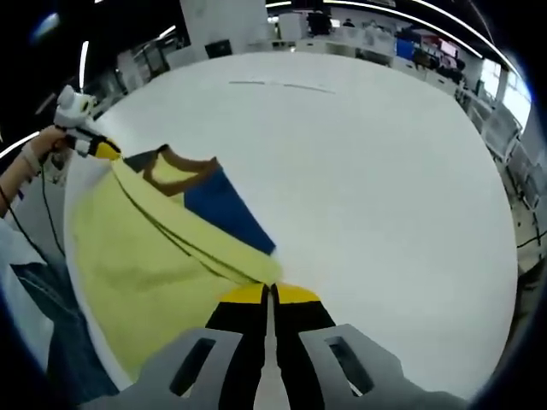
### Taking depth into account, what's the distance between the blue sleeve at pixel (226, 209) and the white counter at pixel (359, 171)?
5.3 inches

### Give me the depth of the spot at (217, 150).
8.5 inches

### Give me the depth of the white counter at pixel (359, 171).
6.6 inches

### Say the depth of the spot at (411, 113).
9.4 inches

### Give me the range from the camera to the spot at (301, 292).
3.7 inches

